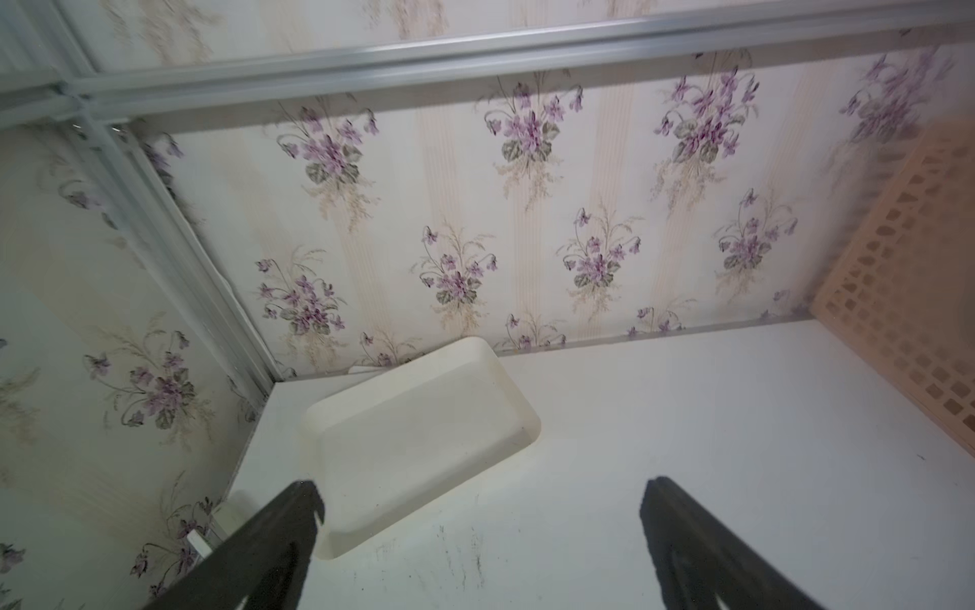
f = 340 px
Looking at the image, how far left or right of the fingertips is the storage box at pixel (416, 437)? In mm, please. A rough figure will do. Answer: 84 mm left
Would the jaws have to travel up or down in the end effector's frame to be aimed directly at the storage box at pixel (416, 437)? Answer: down
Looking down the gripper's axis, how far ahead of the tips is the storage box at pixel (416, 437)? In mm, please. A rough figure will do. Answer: 253 mm
